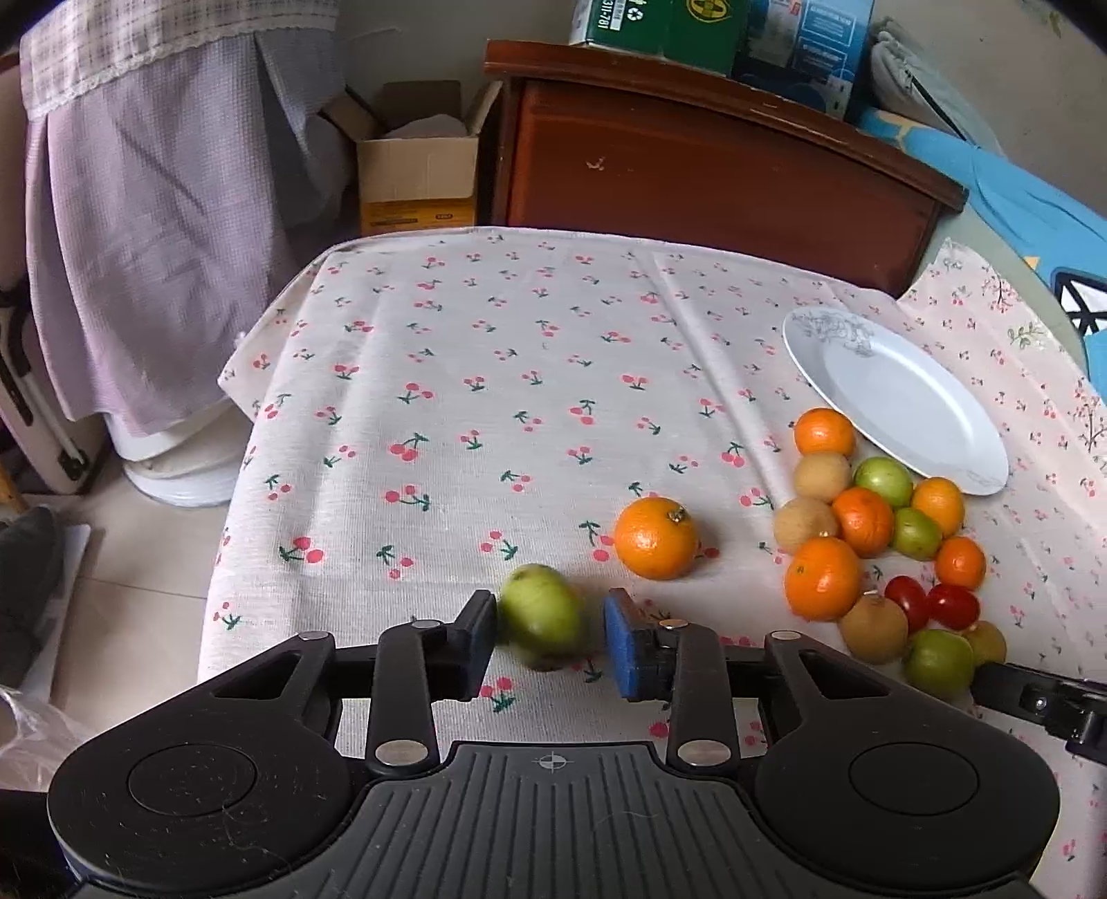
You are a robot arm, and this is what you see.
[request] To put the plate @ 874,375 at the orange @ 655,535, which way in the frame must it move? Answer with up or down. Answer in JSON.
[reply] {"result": "down"}
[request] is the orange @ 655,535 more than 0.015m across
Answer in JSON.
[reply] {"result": true}
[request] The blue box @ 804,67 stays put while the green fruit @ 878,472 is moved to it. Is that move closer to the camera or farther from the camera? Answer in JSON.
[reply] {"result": "farther"}
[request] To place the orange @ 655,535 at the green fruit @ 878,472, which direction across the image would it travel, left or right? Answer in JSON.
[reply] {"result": "right"}
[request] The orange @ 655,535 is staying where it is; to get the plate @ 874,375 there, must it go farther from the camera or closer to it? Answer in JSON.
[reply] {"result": "closer"}
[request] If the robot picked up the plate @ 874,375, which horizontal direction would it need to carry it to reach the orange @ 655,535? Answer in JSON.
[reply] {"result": "left"}
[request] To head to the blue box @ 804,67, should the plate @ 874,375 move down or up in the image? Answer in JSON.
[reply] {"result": "up"}
